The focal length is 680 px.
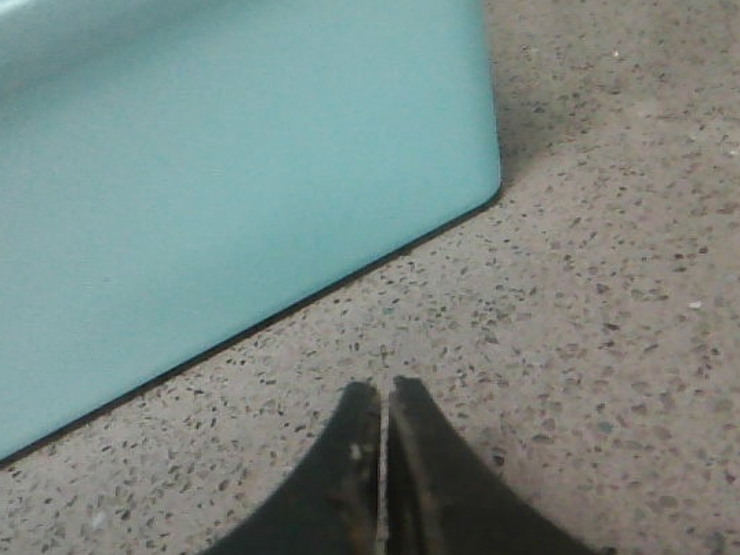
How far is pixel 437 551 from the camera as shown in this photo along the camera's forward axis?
0.06 meters

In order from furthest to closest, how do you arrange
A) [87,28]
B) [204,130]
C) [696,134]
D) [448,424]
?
[696,134], [204,130], [87,28], [448,424]

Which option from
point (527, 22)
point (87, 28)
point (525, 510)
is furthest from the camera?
point (527, 22)

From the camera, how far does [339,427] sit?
0.09 m

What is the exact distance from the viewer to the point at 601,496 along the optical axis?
13.4 cm

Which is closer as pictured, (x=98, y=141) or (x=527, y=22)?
(x=98, y=141)

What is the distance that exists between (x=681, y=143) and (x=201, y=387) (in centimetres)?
15.9

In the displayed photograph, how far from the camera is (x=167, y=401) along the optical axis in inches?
7.45

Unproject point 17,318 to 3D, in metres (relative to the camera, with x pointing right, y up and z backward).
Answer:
(-0.084, -0.010, -0.164)

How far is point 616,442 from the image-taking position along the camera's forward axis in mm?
142

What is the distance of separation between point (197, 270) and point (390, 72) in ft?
0.23

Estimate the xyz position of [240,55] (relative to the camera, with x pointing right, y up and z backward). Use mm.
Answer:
(-29, 49, -151)

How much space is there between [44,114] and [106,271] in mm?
41

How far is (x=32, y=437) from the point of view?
0.18 m

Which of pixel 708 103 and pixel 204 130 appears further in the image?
pixel 708 103

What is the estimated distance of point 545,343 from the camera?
0.17 meters

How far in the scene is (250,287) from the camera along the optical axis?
18.7 centimetres

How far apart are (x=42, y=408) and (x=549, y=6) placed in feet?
0.86

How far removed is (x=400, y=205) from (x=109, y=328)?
0.08m

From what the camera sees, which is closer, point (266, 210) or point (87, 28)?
point (87, 28)

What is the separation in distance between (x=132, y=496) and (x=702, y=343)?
139 mm

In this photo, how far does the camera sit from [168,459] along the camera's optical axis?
0.17 metres

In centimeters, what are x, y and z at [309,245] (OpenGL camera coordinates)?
(-1.7, 0.9, -18.8)
